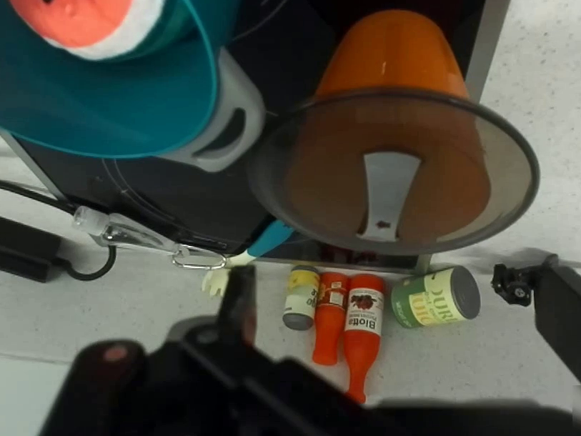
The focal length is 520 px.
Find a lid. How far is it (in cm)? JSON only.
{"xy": [394, 169], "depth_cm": 18.9}
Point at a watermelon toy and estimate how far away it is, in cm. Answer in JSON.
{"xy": [102, 6], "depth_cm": 18.1}
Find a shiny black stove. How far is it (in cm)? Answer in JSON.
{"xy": [204, 212], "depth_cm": 42.2}
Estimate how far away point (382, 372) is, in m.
0.467
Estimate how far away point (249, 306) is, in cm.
13.3
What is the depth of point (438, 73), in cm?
18.8
